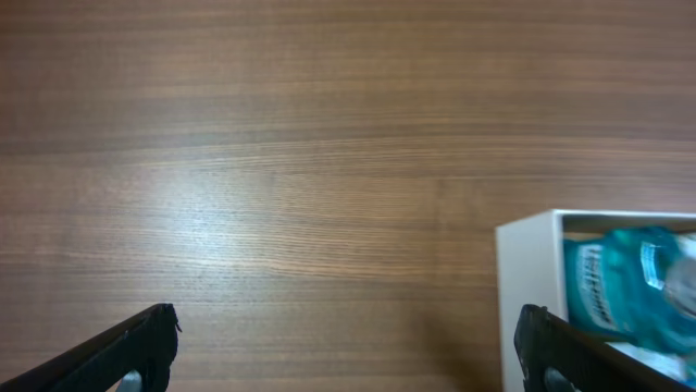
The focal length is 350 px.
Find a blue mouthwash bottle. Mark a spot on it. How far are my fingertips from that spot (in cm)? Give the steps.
Where the fingertips would meet: at (344, 322), depth: about 9.5 cm
Blue mouthwash bottle: at (629, 270), depth: about 20.9 cm
Forward = object depth - fingertip depth = 20.9 - 9.5 = 11.4 cm
Right of the fingertips: about 16.9 cm
Down from the fingertips: about 1.0 cm
Total distance = sqrt(forward^2 + right^2 + down^2) = sqrt(11.4^2 + 16.9^2 + 1.0^2) = 20.4 cm
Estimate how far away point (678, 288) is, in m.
0.183
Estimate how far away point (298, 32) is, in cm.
39.1
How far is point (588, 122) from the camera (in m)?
0.364
